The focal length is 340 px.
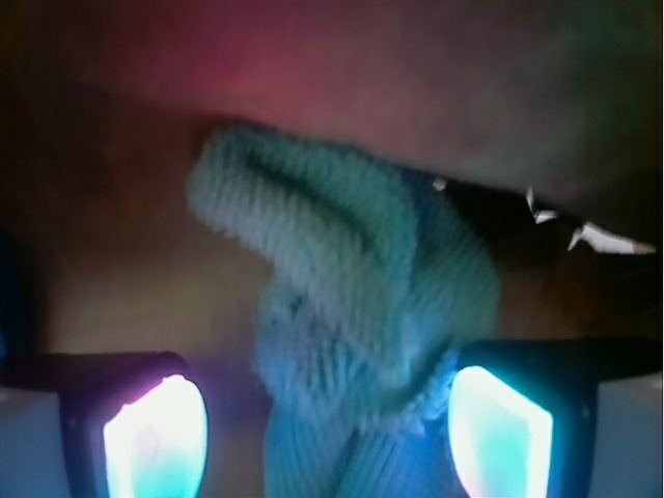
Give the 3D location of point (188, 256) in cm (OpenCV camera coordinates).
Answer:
(-2.8, 0.1, 7.5)

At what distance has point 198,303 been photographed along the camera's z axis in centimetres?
7.6

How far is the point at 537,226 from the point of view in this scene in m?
0.07

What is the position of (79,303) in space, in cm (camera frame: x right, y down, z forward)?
(-5.0, 1.1, 7.1)

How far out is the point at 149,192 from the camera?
0.236 feet

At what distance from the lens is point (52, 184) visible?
6.7cm

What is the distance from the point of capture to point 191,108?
0.231ft

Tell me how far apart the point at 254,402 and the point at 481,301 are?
0.182 ft

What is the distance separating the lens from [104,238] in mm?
71

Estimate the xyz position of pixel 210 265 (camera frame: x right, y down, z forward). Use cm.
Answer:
(-2.3, 0.3, 7.6)

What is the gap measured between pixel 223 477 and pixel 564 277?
0.303 feet

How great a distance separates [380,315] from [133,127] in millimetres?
63

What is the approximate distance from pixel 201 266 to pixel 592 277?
0.09m

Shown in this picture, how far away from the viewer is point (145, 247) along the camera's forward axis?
2.87 inches

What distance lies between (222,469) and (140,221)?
0.06 meters

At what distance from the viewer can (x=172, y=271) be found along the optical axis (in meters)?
0.07

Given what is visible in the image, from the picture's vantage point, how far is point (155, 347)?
0.07 m
